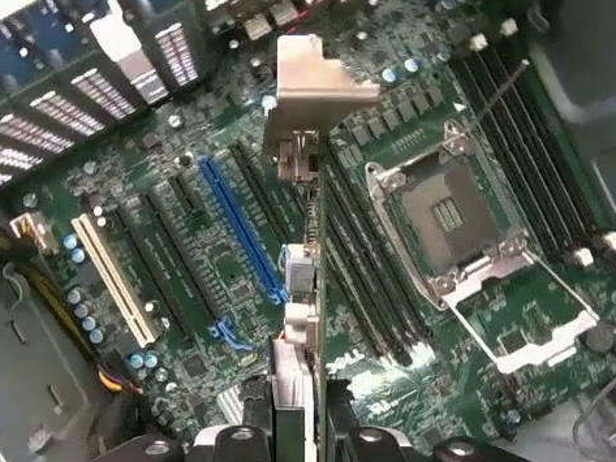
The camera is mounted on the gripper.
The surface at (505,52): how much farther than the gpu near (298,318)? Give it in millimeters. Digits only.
180
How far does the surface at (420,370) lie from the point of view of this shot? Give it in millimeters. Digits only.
326
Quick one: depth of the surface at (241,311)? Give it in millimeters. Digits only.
314
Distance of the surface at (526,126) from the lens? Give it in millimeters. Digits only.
329
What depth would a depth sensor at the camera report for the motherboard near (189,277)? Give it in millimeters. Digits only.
304
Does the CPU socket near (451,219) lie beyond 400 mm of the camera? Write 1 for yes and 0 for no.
0
